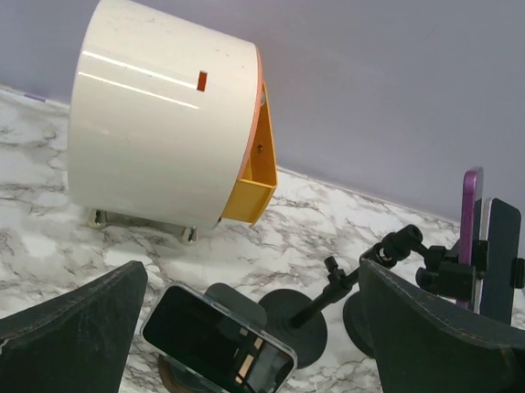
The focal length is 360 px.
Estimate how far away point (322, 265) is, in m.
0.605
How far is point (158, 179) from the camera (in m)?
0.373
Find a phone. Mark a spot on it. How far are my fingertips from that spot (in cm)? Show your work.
Where the fingertips would meet: pixel (251, 269), depth ≈ 14.9 cm
Phone: pixel (198, 335), depth ≈ 35.2 cm
Forward = object depth - fingertip depth = 35.2 - 14.9 = 20.3 cm
Right of the fingertips ≈ -6.2 cm
Down from the fingertips ≈ 9.1 cm
Straight-line distance = √(forward² + right² + down²) = √(20.3² + (-6.2)² + 9.1²) = 23.1 cm
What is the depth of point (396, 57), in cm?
54.8
